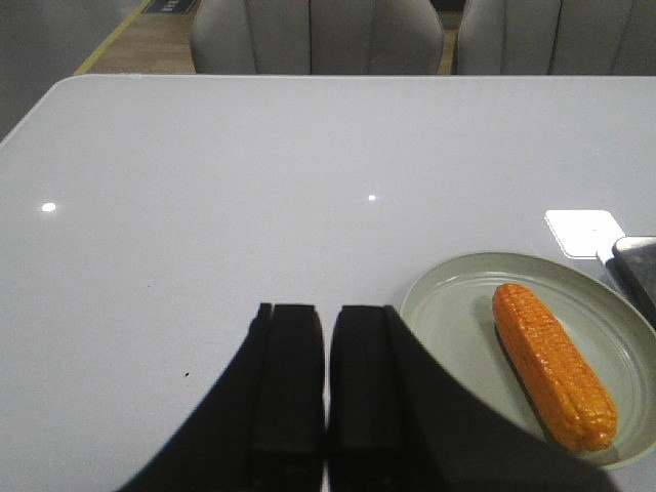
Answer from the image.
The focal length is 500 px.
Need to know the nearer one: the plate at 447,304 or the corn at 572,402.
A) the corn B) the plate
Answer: A)
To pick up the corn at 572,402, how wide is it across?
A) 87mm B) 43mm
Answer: B)
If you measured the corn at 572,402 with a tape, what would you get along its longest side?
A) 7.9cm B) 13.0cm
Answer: B)
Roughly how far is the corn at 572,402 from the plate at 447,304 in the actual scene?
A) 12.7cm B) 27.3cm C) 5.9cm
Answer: A)
